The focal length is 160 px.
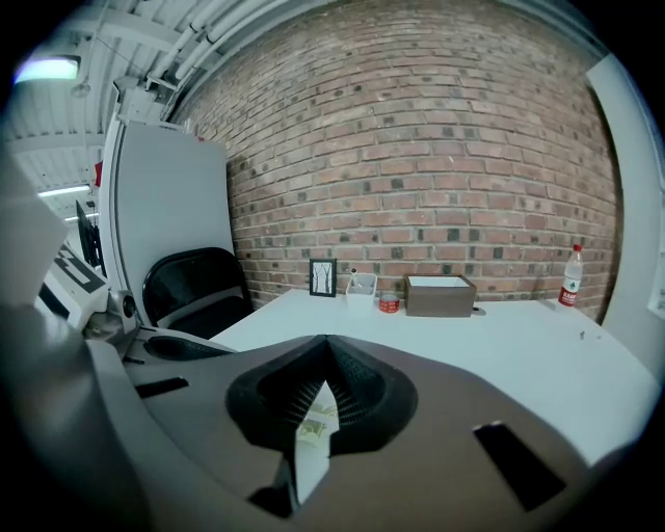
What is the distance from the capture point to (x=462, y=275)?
44.3 cm

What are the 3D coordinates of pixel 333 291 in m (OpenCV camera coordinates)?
(0.013, 0.118, 0.603)

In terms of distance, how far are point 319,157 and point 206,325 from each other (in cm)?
80.7

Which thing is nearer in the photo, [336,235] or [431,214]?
[431,214]

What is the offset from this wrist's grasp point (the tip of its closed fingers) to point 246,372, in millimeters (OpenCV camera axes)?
(-26, -9, -56)

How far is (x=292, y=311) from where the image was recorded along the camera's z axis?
0.52m

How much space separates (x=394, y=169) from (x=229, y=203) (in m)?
0.85

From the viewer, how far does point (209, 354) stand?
0.330 ft

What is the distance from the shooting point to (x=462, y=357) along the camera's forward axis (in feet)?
0.78

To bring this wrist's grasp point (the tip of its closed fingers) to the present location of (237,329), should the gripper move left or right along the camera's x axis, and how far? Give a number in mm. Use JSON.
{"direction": "left", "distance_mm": 275}

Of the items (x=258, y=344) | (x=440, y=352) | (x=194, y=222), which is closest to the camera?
(x=440, y=352)

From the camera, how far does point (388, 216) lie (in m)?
0.50

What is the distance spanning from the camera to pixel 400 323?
1.297 ft

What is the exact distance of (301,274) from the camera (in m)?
0.69

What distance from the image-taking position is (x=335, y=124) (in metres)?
0.48

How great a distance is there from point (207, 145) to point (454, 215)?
105.1 centimetres

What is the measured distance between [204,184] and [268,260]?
0.47 meters

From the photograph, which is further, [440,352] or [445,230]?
[445,230]

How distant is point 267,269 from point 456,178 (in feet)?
2.86

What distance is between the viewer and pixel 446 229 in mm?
437

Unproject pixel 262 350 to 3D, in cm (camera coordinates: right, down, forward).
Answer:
(-3.6, 4.7, 7.2)

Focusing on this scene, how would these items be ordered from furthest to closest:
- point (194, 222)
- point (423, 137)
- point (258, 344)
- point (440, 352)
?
point (194, 222) > point (423, 137) > point (258, 344) > point (440, 352)

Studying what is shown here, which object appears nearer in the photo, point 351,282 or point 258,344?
point 258,344

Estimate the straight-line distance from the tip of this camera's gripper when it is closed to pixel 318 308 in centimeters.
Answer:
43.9

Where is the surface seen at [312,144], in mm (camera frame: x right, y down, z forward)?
(-69, -461, 534)

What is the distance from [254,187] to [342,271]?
0.59m

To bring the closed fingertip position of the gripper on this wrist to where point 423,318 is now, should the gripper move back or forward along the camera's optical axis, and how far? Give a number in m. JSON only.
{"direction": "forward", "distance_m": 0.293}
